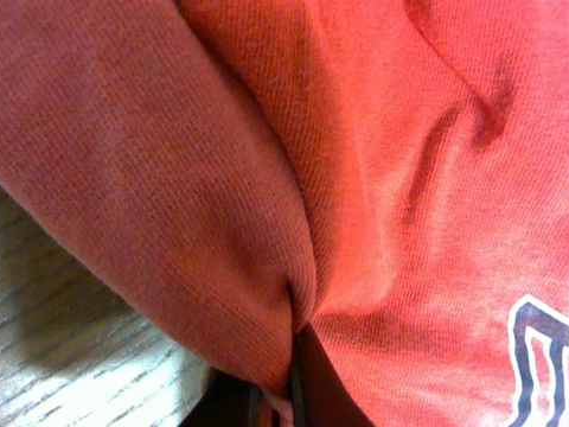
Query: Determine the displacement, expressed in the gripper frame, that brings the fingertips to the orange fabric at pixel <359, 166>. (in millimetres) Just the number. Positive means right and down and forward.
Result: [+24, -38, +31]
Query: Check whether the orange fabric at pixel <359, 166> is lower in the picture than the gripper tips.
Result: no
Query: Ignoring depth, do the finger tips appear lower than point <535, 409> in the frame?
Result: no
